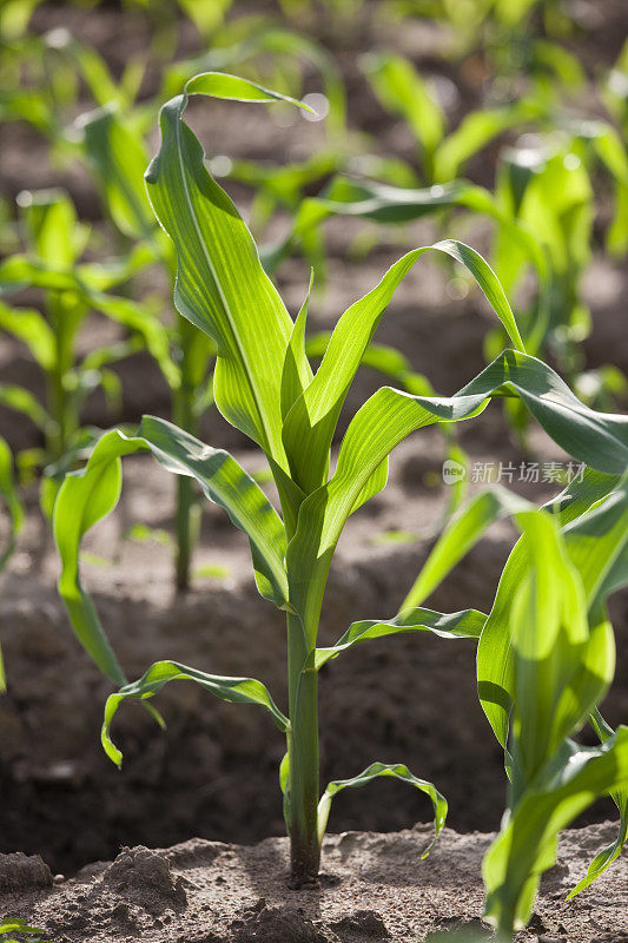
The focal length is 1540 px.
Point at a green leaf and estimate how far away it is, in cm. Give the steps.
Pixel: (220, 271)
Endpoints: (189, 84), (281, 462)
Size in the image = sqrt((281 - 189)^2 + (462 - 84)^2) = 389 px
True size: about 18.8 cm
Distance from the camera = focal length * true size / size in the image = 1540 * 18.8 / 389 = 74.4 cm
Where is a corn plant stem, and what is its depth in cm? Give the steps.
Pixel: (302, 758)
Endpoints: (297, 617), (304, 883)
Size in the image = sqrt((304 - 297)^2 + (883 - 617)^2) = 266 px
True size: about 13.2 cm
Distance from the camera = focal length * true size / size in the image = 1540 * 13.2 / 266 = 76.4 cm
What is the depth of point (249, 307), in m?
0.743
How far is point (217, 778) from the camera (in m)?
0.974
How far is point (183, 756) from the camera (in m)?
0.984
